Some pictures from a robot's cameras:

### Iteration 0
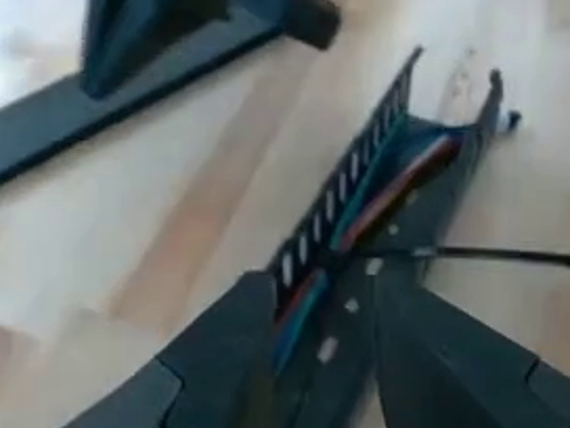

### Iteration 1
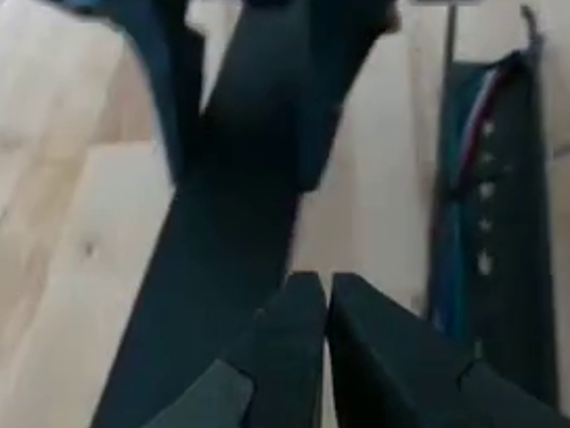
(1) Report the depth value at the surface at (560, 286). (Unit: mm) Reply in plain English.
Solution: Roughly 341 millimeters from the viewpoint.
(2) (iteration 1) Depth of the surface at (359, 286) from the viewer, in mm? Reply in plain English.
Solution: The surface at (359, 286) sits about 100 millimeters away.
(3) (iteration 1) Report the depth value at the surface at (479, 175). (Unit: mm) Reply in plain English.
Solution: Close to 369 millimeters.
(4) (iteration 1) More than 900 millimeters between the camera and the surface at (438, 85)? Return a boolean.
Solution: False
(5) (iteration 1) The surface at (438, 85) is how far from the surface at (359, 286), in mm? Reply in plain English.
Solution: It's about 374 millimeters.
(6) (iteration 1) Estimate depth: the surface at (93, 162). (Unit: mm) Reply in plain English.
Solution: Somewhere near 447 millimeters.
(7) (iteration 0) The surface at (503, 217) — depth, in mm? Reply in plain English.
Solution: 345 millimeters.
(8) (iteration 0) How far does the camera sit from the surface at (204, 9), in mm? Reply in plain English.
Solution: The depth is 308 millimeters.
